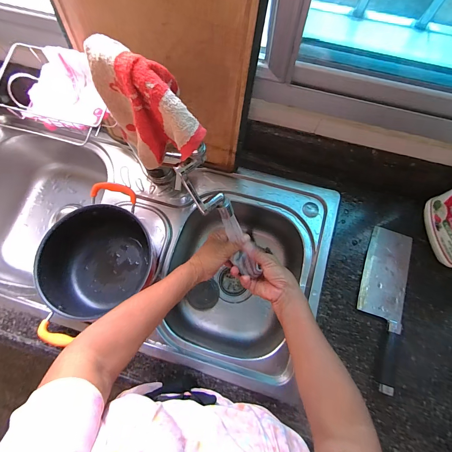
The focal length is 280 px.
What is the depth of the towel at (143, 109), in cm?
34.7
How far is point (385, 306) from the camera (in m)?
0.532
